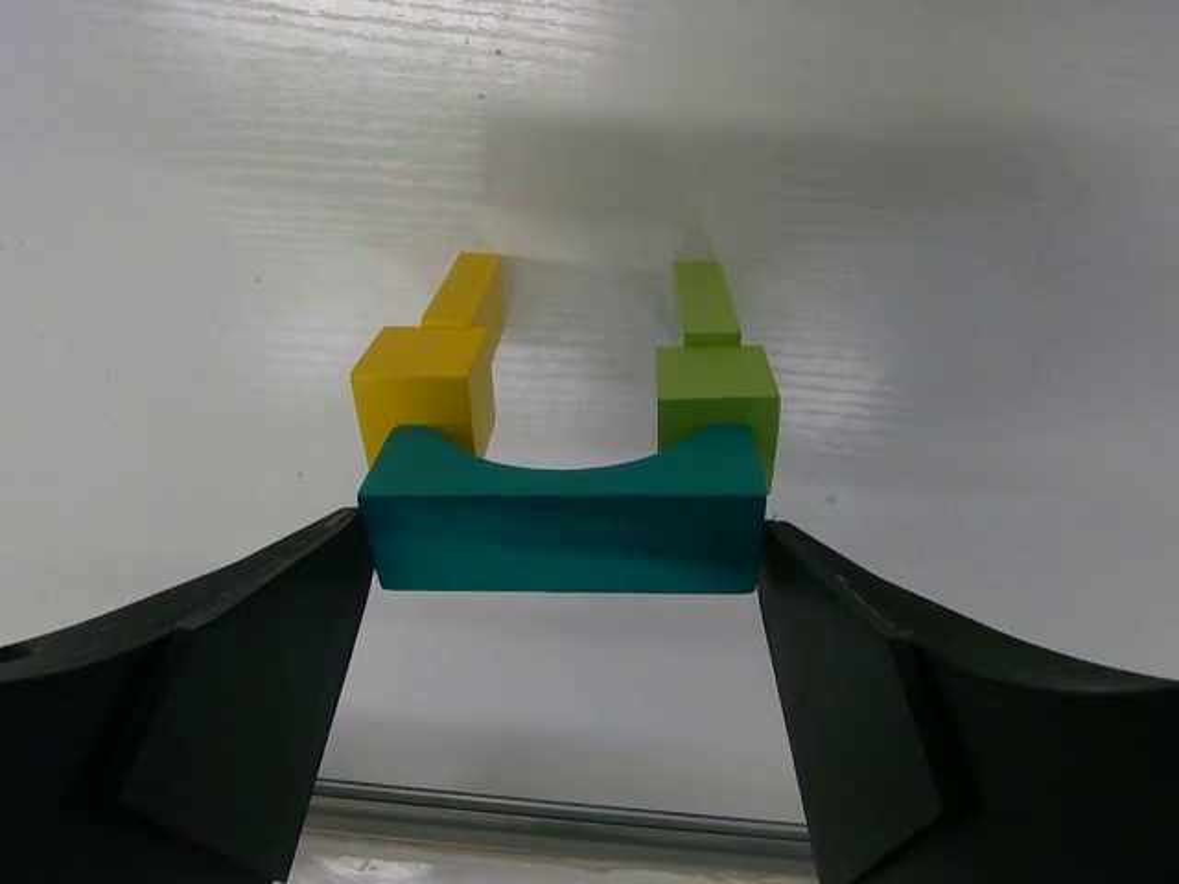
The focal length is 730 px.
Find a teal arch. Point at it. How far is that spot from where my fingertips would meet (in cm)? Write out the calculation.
Where the fingertips would meet: pixel (560, 529), depth ≈ 14.9 cm
Teal arch: pixel (669, 520), depth ≈ 13.3 cm
Ahead = object depth − fingertip depth = 13.3 − 14.9 = -1.6 cm
Right of the fingertips ≈ 2.1 cm
Down from the fingertips ≈ -0.3 cm
Distance = √(ahead² + right² + down²) = √((-1.6)² + 2.1² + (-0.3)²) = 2.7 cm
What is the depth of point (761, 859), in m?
0.365
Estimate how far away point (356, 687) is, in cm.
31.8
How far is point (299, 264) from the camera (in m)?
0.214
